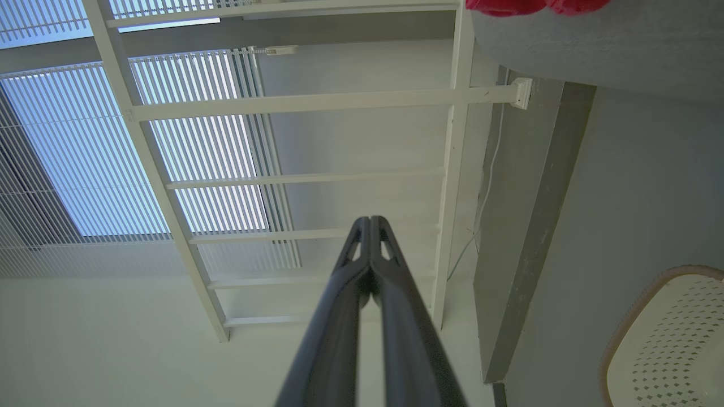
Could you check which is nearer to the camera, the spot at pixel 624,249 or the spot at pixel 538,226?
the spot at pixel 624,249

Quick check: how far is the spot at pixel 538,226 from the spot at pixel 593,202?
16.2 centimetres

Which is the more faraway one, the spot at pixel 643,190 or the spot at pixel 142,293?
the spot at pixel 142,293

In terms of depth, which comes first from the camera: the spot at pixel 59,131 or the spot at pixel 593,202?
the spot at pixel 593,202

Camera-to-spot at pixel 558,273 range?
62.9 centimetres

